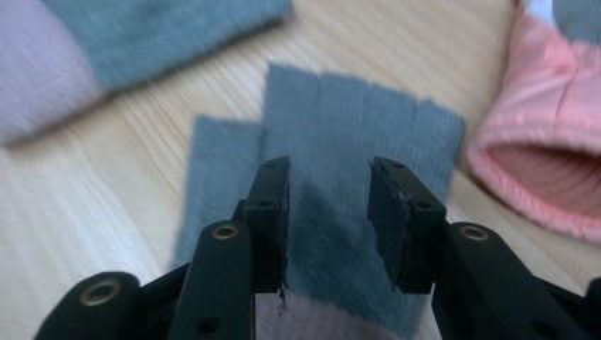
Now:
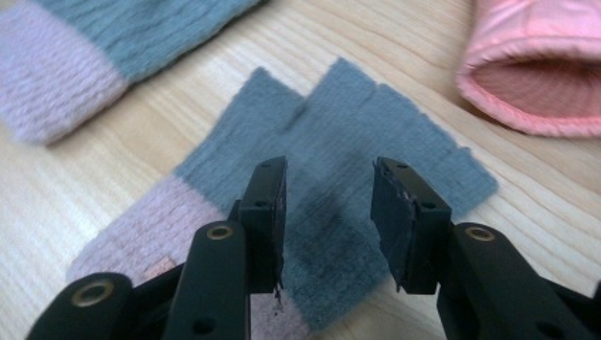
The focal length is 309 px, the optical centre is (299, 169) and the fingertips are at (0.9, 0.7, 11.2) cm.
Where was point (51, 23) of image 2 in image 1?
[42, 17]
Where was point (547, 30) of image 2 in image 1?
[585, 120]
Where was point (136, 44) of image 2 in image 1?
[123, 51]
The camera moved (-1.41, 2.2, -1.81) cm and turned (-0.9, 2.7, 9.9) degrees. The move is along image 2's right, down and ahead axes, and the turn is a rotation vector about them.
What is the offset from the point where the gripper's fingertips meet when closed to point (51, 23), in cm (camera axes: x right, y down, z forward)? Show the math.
Same point in image 1: (42, 17)
Lens distortion: small
Without the rotation = (42, 17) rotated by (0.9, -2.7, -9.9) degrees = (-10, 54)
Shift in x = -10 - 51 = -61 px
Pixels from centre = -10 - 299 = -309 px
Depth = (focal length · move right - pixels from centre · move ahead) / shift = (309 · (-1.41) - (-309) · (-1.81)) / (-61) = (-435.69 - 559.29) / (-61) = -994.98 / (-61) = 16.3 cm
Right of the camera ≈ -13.2 cm
Down from the camera ≈ -7.8 cm
Offset = (right, down, depth) - fingertips = (-13.2, -7.8, 16.3) - (0.9, 0.7, 11.2) = (-14.1, -8.5, 5.1) cm
If I closed now, would that point be between the fingertips? no
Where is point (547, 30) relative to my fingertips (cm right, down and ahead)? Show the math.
Same point in image 1: (585, 120)
Lens distortion: small
Without the rotation = (585, 120) rotated by (0.9, -2.7, -9.9) degrees = (548, 72)
Shift in y = 72 - 30 = 42 px
Pixels from centre = 72 - 169 = -97 px
Depth = (focal length · move down - pixels from centre · move ahead) / shift = (309 · 2.2 - (-97) · (-1.81)) / 42 = (679.8 - 175.57) / 42 = 504.23 / 42 = 12.0 cm
Right of the camera = (x - centre x) · depth / focal length = (547 - 299) · 12.0 / 309 = 9.6 cm
Down from the camera = (y - centre y) · depth / focal length = (30 - 169) · 12.0 / 309 = -5.4 cm
Offset = (right, down, depth) - fingertips = (9.6, -5.4, 12.0) - (0.9, 0.7, 11.2) = (8.7, -6.1, 0.8) cm
If I closed now, would that point be between the fingertips? no
